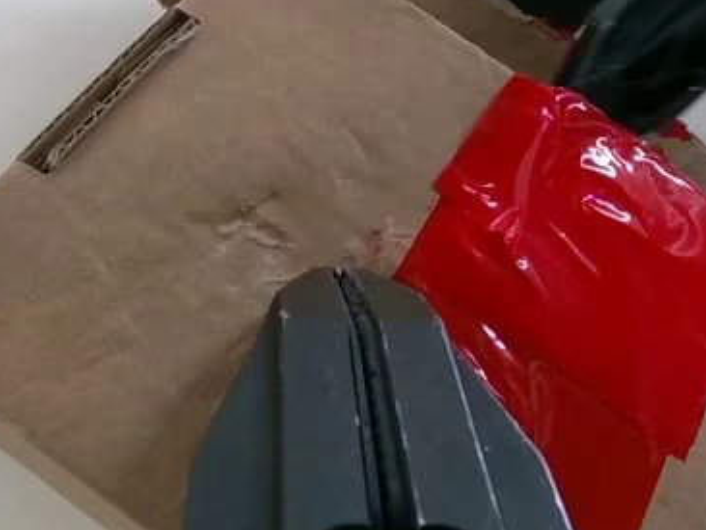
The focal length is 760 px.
> Quick sanity check: the spot at 450,60 more than 3 inches out from the camera?
[A] Yes [B] No
A
> The spot at 425,401 — depth?
[A] 3 inches [B] 4 inches
A
> What's the straight distance from the spot at 654,361 over to the spot at 425,401?
[A] 1 inch [B] 2 inches
B
> So which is further, the spot at 323,0 or the spot at 68,212?
[A] the spot at 323,0 [B] the spot at 68,212
A
> The spot at 514,477 from the spot at 450,60, distance?
[A] 3 inches [B] 2 inches
A
> In this photo, does the spot at 514,477 lie less than 3 inches from the point the shot was taken from?
[A] No [B] Yes
B
> Can you estimate how far the spot at 323,0 is from the spot at 68,212 in inches?
2 inches.
> At what distance from the camera does the spot at 126,122 appear?
[A] 2 inches [B] 1 inch [C] 9 inches [D] 4 inches
D
